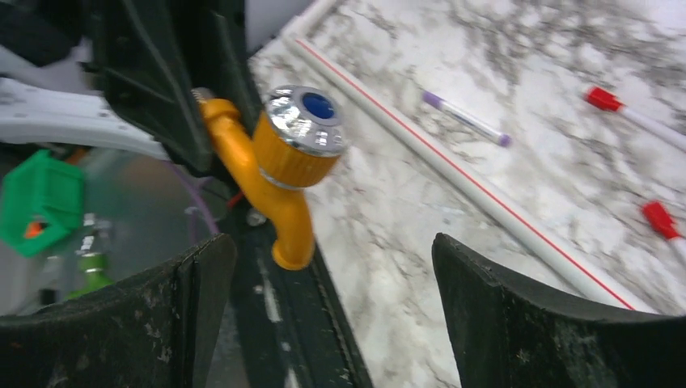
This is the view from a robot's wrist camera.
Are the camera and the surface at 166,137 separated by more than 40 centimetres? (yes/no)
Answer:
No.
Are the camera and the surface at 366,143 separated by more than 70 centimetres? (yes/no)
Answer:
No.
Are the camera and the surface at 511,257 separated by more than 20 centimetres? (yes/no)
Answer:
Yes.
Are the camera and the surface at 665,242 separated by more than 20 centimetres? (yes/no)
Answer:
Yes.
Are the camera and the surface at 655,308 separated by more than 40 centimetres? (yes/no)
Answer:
No.
